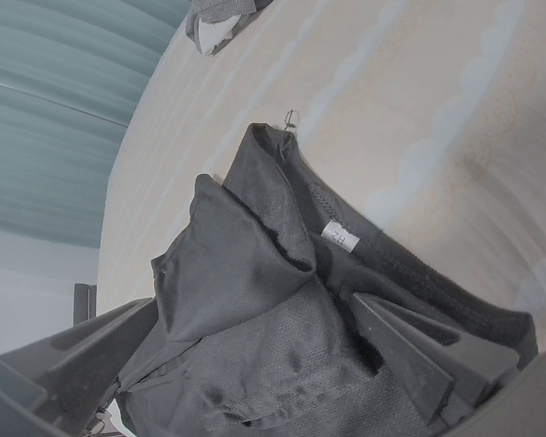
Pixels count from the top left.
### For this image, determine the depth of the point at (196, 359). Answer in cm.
15.8

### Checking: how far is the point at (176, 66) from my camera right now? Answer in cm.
46.2

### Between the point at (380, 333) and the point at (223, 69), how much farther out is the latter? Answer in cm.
16.9

